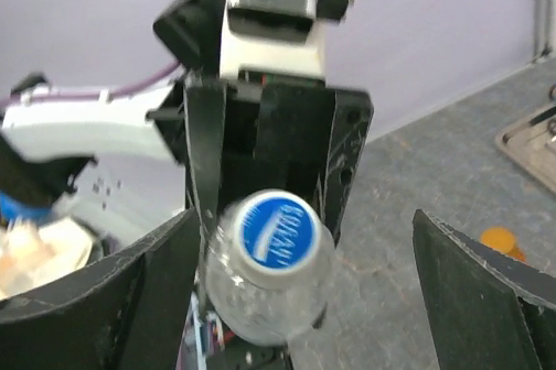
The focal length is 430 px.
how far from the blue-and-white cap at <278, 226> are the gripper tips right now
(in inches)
0.4 in
